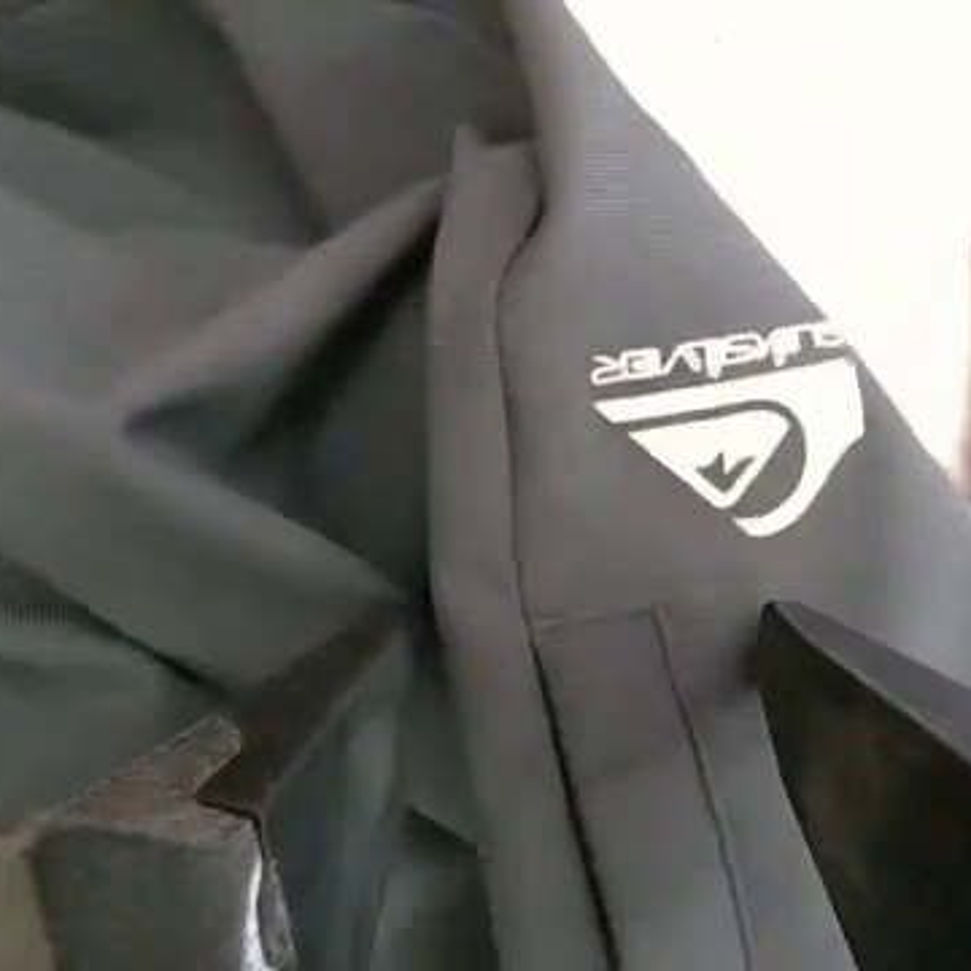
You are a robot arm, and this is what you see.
**State whether the fingertips appear to the right or left of the dark garment near (165,360) in the image.**
Right.

**Would reaching the printed logo require the gripper fingertips to move farther than 2 cm in a straight line?**
Yes.

**Will the fingertips go beyond the dark garment near (165,360) if the gripper is pushed forward 3 cm?**
Yes.

